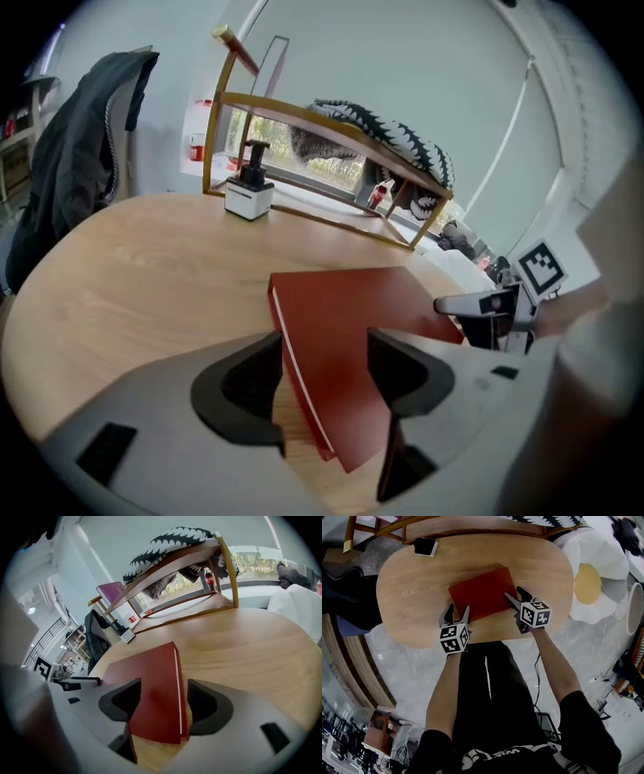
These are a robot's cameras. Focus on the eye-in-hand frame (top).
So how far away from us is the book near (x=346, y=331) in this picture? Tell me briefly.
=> The camera sees the book near (x=346, y=331) at a depth of 12.6 cm.
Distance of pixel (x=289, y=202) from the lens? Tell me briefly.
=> Seen from the camera, pixel (x=289, y=202) lies at a depth of 49.2 cm.
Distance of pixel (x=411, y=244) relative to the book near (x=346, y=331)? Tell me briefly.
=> The book near (x=346, y=331) and pixel (x=411, y=244) are 47.7 cm apart.
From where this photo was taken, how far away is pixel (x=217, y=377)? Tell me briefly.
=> In camera coordinates, pixel (x=217, y=377) has a depth of 3.8 cm.
